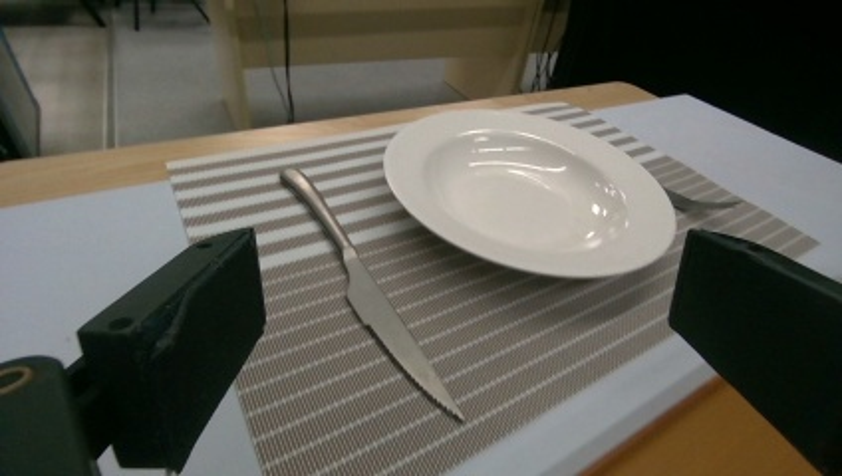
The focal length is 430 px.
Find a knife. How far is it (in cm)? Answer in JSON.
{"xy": [368, 294], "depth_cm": 25.7}
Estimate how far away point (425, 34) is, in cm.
161.3
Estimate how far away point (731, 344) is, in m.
0.083
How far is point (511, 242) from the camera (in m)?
0.303
